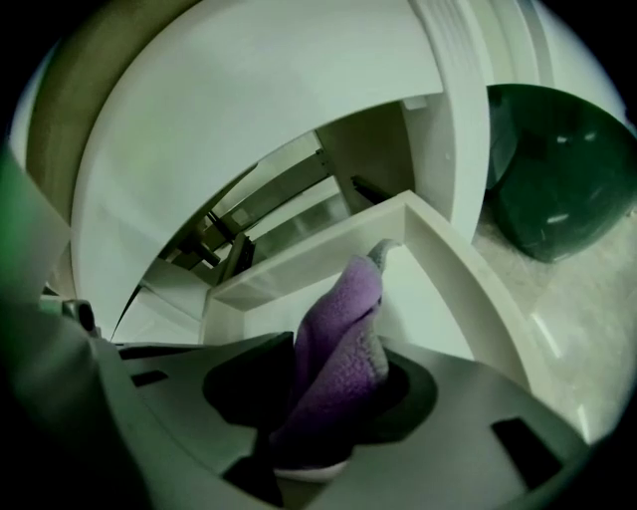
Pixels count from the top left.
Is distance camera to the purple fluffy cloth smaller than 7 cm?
Nope
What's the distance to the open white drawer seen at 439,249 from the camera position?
About 9.4 cm
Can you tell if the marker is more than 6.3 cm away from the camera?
No marker in this image
